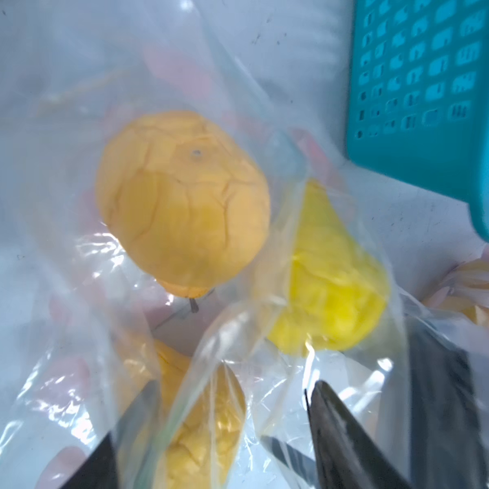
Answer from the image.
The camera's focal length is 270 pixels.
Determine how far the end effector tips are from the round yellow fruit at (181, 186). Use centimetres. Round it. Number only. 7
